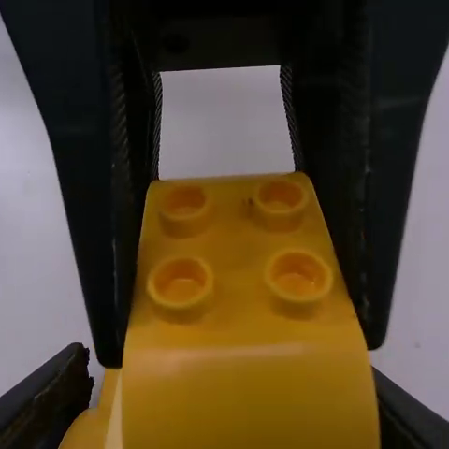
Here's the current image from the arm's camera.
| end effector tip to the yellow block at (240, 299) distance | 4.8 cm |
